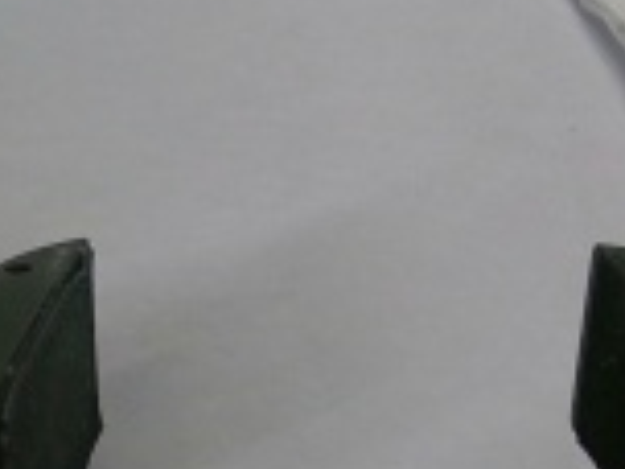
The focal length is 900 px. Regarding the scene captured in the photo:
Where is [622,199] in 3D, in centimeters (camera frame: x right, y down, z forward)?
(6.2, -0.7, 18.5)

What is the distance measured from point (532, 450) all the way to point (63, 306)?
9.4cm

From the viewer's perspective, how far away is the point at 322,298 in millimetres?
151

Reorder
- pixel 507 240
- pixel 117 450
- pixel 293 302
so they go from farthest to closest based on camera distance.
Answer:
pixel 507 240 → pixel 293 302 → pixel 117 450

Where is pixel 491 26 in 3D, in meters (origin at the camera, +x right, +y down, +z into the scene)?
(0.037, -0.043, 0.193)

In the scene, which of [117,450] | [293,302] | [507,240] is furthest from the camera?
[507,240]

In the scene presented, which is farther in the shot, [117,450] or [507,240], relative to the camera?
[507,240]

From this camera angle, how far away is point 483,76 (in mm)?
187

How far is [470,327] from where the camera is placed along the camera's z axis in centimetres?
15.9

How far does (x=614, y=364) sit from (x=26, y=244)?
0.088m

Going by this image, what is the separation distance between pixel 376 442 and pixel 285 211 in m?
0.042

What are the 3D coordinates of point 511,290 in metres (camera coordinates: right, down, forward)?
(0.036, 0.010, 0.166)

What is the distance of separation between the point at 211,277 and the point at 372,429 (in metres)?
0.036

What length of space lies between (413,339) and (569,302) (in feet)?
0.113

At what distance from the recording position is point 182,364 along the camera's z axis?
13.7cm

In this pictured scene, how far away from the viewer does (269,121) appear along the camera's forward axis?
0.163m

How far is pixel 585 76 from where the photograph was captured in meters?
0.196

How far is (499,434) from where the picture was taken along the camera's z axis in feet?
0.498

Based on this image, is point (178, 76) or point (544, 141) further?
point (544, 141)

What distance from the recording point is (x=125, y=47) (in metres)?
0.160

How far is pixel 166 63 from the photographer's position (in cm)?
16.1

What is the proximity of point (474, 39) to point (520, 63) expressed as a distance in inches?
0.43

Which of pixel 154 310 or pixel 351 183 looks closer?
pixel 154 310
